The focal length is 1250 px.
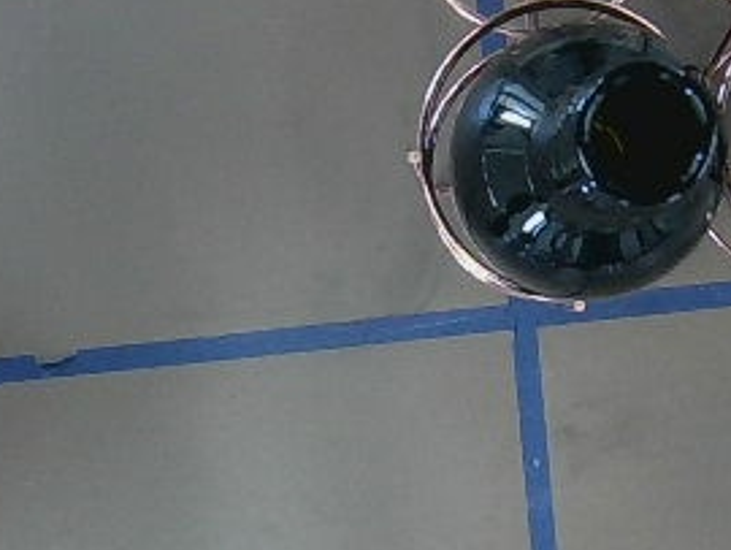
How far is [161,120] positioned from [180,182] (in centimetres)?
2.5

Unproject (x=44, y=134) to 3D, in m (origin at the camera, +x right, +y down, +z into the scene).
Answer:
(-0.122, -0.053, 0.496)

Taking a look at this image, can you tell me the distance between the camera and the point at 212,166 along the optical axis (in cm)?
49.0

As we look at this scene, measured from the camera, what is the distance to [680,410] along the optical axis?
1.548 ft

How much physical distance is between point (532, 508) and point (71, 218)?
21.0cm

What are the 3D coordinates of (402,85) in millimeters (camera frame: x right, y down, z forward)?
(14, -71, 483)

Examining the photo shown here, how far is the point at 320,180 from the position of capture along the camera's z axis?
0.486m

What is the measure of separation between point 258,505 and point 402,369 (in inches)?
3.05

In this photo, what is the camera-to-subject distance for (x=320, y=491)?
48.5 cm

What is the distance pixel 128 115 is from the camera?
19.40 inches

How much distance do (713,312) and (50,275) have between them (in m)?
0.256

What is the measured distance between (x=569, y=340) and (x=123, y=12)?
211mm

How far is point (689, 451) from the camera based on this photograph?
1.546ft

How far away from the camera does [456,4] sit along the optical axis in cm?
44.5

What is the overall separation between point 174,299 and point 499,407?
0.434ft

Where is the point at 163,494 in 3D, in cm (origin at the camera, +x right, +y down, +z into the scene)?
(-7.9, 8.6, 49.1)

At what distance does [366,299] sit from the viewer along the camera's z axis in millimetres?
484

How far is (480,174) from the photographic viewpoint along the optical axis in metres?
0.314
